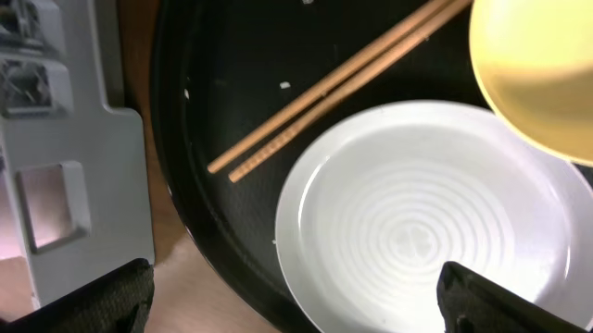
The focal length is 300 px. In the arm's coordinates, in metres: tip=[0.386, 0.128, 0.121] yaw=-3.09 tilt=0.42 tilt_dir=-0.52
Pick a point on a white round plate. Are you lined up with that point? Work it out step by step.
White round plate: at (419, 190)
Going straight down, the gripper lands at: (358, 181)
Error right in the picture ≈ 0.039 m
Error up in the picture ≈ -0.002 m
Picture right, in the arm's axes = (cos(yaw), sin(yaw)) = (cos(-3.09), sin(-3.09)) = (-0.999, -0.052)
Picture up, in the arm's axes = (-sin(yaw), cos(yaw)) = (0.052, -0.999)
Move = error right × picture right + error up × picture up = 0.039 × (-0.999, -0.052) + (-0.002) × (0.052, -0.999) = (-0.039, 0.000) m
New position = tip + move = (0.386, 0.128) + (-0.039, 0.000) = (0.347, 0.128) m
Distance to move = √((-0.039)² + 0.000²) = 0.039 m
Lined up (within 0.02 m)? 0.039 ≥ 0.02, so no
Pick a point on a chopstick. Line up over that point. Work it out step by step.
Chopstick: at (402, 47)
Going straight down, the gripper lands at: (358, 181)
Error right in the picture ≈ 0.023 m
Error up in the picture ≈ 0.087 m
Picture right, in the arm's axes = (cos(yaw), sin(yaw)) = (cos(-3.09), sin(-3.09)) = (-0.999, -0.052)
Picture up, in the arm's axes = (-sin(yaw), cos(yaw)) = (0.052, -0.999)
Move = error right × picture right + error up × picture up = 0.023 × (-0.999, -0.052) + 0.087 × (0.052, -0.999) = (-0.018, -0.088) m
New position = tip + move = (0.386, 0.128) + (-0.018, -0.088) = (0.368, 0.040) m
Distance to move = √((-0.018)² + (-0.088)²) = 0.090 m
Lined up to begin with (within 0.02 m)? 0.090 ≥ 0.02, so no
